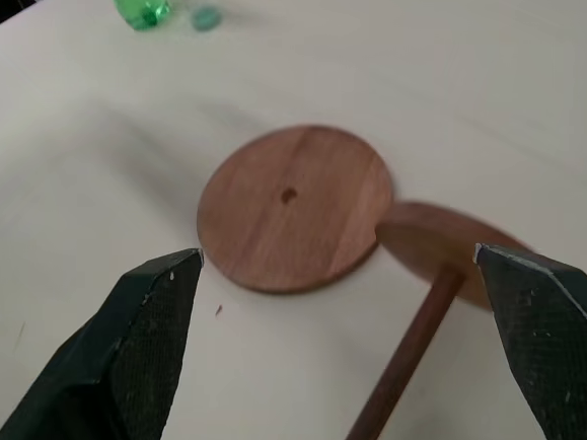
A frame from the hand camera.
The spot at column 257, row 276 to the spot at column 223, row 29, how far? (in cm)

32.6 cm.

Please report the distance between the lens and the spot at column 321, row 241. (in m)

0.257 m.

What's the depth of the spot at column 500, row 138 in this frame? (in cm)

28.0 cm.

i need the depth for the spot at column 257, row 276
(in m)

0.256 m.

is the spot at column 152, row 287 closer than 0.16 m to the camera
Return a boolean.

True

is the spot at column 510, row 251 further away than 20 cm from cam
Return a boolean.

False

